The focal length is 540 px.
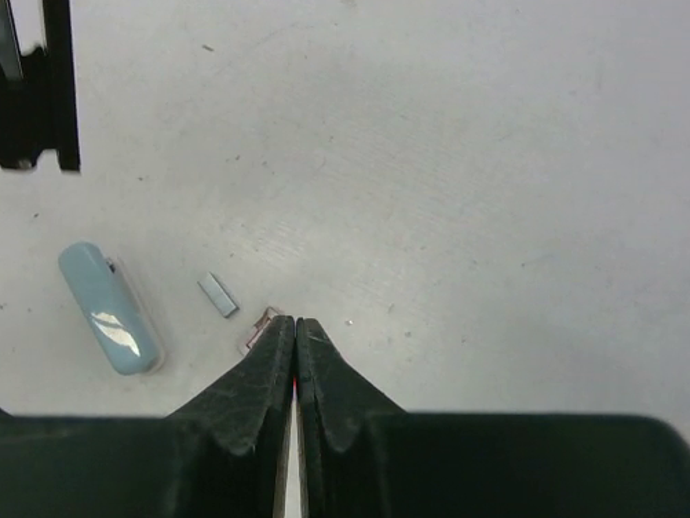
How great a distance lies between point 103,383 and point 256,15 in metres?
0.34

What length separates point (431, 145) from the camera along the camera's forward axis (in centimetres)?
42.5

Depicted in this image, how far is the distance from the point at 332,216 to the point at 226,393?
0.33 m

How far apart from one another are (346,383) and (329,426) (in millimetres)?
21

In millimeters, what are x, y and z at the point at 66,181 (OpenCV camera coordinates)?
(-240, -67, 449)

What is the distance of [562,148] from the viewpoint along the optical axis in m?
0.41

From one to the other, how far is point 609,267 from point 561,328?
55mm

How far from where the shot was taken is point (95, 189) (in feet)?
1.46

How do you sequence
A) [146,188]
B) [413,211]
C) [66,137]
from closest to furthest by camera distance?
[66,137]
[413,211]
[146,188]

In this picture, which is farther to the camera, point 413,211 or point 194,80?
point 194,80

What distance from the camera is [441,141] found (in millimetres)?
425

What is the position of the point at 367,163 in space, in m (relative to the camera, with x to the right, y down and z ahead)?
(0.017, -0.075, 0.426)

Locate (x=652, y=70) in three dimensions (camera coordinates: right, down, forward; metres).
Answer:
(0.231, -0.142, 0.423)

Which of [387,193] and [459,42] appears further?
[459,42]

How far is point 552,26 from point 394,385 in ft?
1.01

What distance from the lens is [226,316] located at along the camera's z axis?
1.308ft

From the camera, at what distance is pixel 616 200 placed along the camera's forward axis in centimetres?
40.0

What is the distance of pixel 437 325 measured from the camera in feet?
1.27

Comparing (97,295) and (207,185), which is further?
(207,185)

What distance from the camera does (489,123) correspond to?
425 millimetres

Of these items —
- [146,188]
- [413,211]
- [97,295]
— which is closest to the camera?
[97,295]

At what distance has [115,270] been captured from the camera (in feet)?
1.39

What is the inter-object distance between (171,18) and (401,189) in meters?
0.27
